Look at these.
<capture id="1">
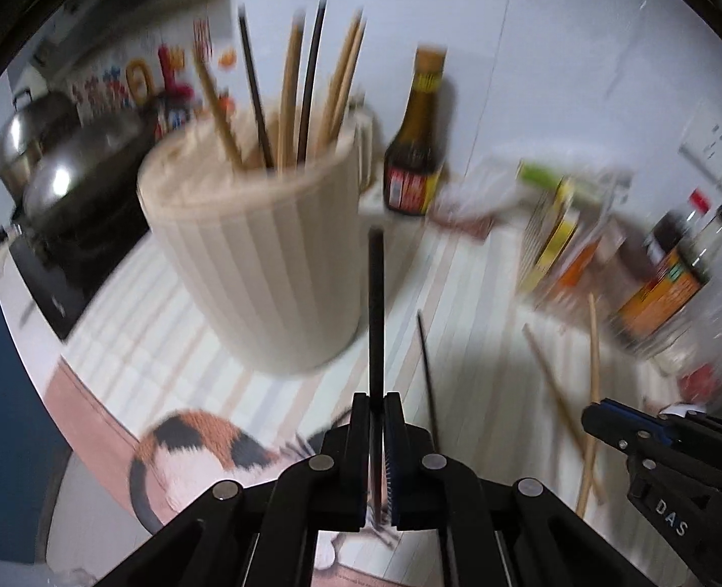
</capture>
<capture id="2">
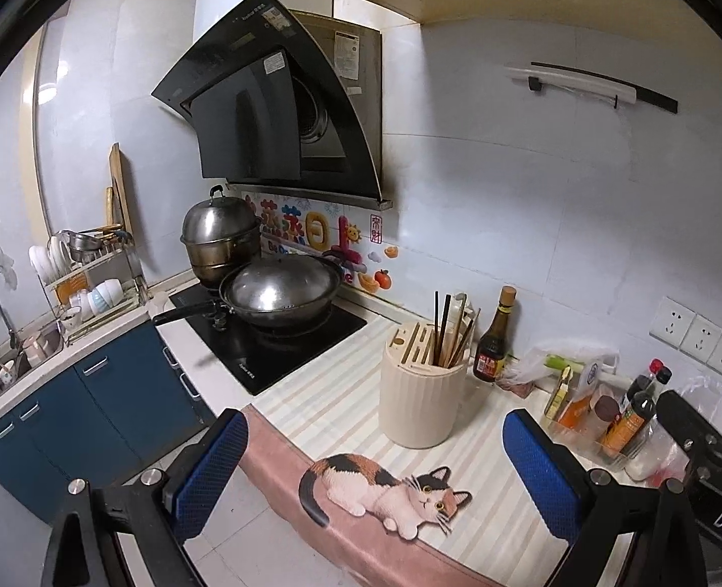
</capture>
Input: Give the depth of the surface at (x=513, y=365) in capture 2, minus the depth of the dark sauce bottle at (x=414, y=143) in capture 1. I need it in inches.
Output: 13.1 inches
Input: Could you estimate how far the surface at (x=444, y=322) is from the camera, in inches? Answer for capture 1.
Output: 13.3 inches
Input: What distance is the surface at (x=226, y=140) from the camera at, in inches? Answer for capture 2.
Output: 31.2 inches
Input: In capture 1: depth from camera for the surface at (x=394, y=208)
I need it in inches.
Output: 16.7 inches
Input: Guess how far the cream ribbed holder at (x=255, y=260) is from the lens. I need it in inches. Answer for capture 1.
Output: 6.5 inches
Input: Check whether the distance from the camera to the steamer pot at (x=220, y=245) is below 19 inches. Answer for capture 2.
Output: no
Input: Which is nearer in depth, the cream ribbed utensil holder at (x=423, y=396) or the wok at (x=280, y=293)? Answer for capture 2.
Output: the cream ribbed utensil holder
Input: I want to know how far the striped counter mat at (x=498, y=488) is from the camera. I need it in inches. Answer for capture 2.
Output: 17.6 inches
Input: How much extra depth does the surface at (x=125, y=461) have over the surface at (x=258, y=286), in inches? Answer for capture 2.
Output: 10.0 inches
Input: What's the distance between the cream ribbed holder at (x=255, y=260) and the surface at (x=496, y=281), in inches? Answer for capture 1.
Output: 12.4 inches
